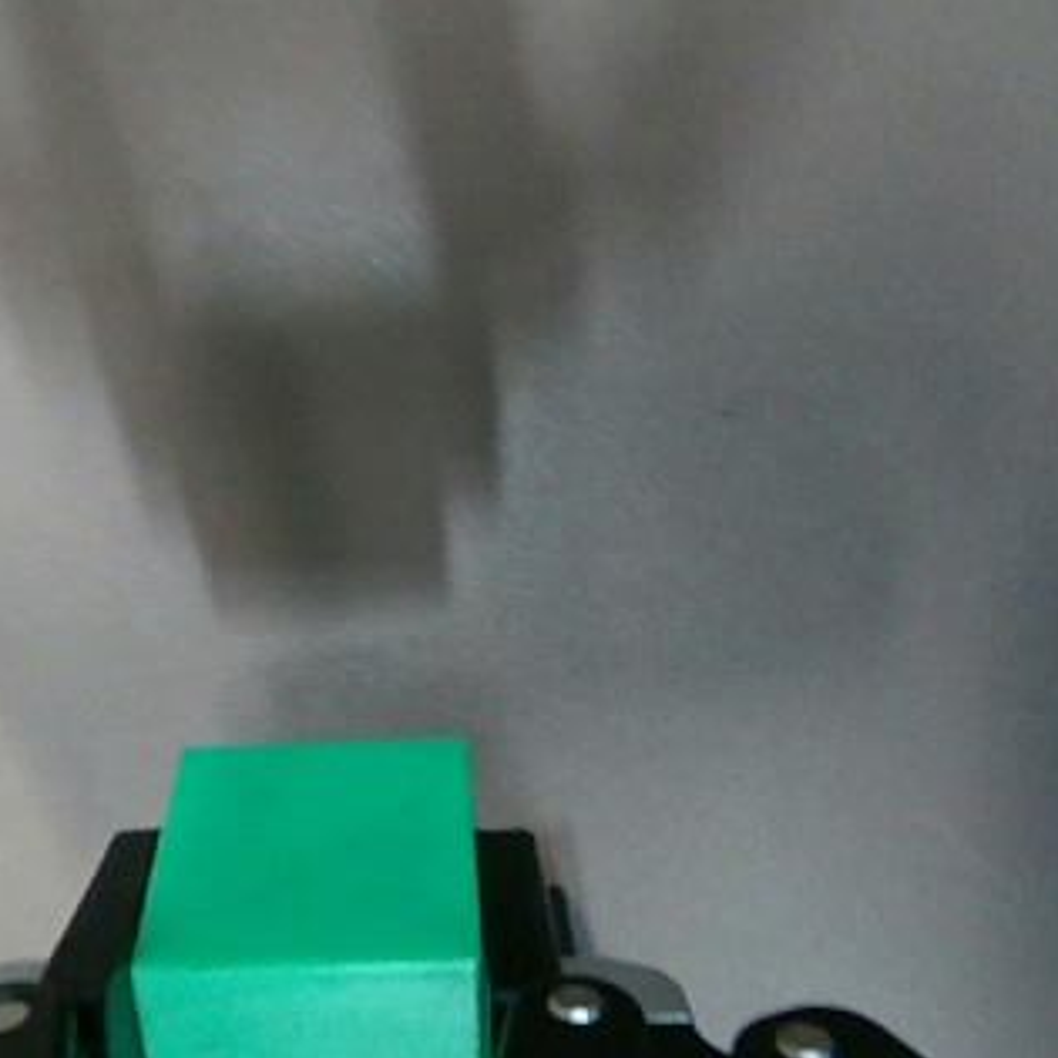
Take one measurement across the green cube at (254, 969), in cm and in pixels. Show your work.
True span ≈ 3.4 cm
Endpoints: (132, 974), (481, 961)
Apparent span = sqrt((481 - 132)^2 + (974 - 961)^2) = 349 px
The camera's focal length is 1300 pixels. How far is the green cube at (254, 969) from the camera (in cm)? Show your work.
Distance = focal length * true span / apparent span = 1300 * 3.4 / 349 = 12.7 cm
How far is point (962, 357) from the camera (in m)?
0.183
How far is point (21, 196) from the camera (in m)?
0.164
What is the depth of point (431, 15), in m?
0.155
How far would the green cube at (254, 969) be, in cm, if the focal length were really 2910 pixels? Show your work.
Distance = focal length * true span / apparent span = 2910 * 3.4 / 349 = 28.3 cm
